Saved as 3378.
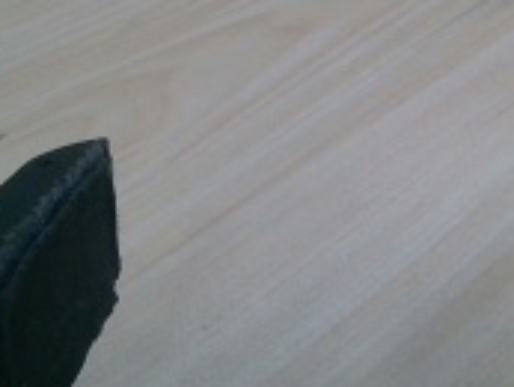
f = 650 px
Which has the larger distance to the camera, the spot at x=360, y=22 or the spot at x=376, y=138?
The spot at x=360, y=22
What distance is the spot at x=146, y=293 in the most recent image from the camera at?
Roughly 178 mm
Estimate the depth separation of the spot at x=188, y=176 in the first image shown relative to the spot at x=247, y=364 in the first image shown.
Roughly 37 mm
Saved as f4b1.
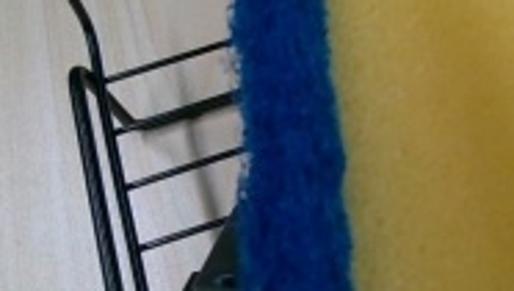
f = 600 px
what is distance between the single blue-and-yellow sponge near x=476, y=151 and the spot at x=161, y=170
Roughly 159 mm
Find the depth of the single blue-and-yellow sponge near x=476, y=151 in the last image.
Roughly 62 mm
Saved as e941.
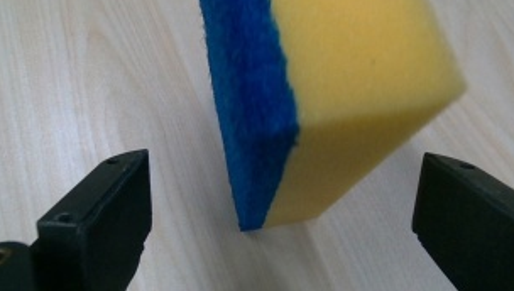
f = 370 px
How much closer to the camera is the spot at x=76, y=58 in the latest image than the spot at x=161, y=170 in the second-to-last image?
31 mm
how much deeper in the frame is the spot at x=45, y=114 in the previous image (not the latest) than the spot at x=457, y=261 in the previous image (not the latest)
Roughly 170 mm
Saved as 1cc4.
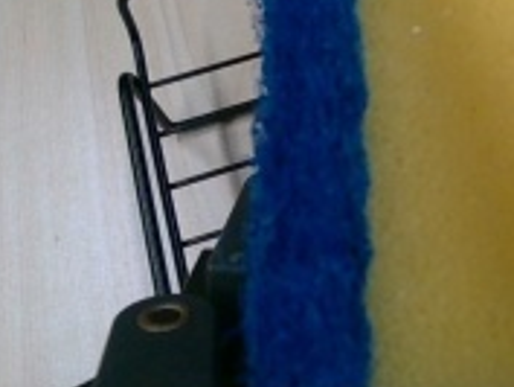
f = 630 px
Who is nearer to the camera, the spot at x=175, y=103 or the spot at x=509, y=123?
The spot at x=509, y=123
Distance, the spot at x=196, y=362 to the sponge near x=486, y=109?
Roughly 42 mm
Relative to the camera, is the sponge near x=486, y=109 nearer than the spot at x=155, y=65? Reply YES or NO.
YES
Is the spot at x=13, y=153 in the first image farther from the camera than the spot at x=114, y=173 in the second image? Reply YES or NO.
YES
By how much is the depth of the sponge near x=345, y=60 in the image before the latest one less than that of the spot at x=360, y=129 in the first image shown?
152 mm
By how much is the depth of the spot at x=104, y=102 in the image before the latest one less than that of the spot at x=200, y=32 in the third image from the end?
58 mm
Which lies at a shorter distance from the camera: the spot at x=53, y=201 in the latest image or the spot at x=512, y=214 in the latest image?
The spot at x=512, y=214 in the latest image
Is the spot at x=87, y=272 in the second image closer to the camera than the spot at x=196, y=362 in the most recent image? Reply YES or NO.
NO
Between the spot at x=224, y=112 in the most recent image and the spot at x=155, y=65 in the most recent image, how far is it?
Roughly 36 mm
